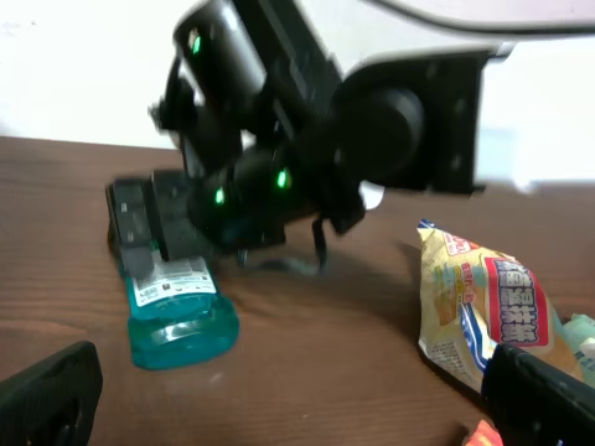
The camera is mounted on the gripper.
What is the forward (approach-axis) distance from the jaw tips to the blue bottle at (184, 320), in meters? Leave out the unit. 0.144
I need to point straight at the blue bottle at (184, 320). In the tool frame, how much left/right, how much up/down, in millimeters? 72 left; 106 down
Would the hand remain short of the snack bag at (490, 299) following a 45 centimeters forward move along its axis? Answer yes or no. no
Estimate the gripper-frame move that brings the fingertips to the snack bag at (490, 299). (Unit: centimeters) 16.4 right; 12.8 down; 19.8 forward
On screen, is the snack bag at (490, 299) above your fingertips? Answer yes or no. yes
